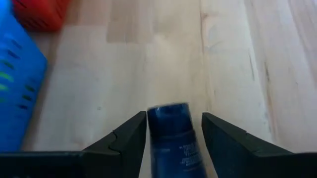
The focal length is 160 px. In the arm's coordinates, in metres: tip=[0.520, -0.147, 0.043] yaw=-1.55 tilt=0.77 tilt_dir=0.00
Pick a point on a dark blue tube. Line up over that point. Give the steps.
Dark blue tube: at (170, 136)
Where the gripper would land: (174, 118)
Error right in the picture ≈ -0.004 m
Error up in the picture ≈ -0.014 m
Picture right, in the arm's axes = (cos(yaw), sin(yaw)) = (cos(-1.55), sin(-1.55)) = (0.021, -1.000)
Picture up, in the arm's axes = (-sin(yaw), cos(yaw)) = (1.000, 0.021)
Move = error right × picture right + error up × picture up = -0.004 × (0.021, -1.000) + (-0.014) × (1.000, 0.021) = (-0.014, 0.004) m
Goal = tip + move = (0.520, -0.147) + (-0.014, 0.004) = (0.506, -0.143) m
Distance to move = √((-0.014)² + 0.004²) = 0.015 m
Lined up before the move (within 0.02 m)? 0.015 < 0.02, so yes
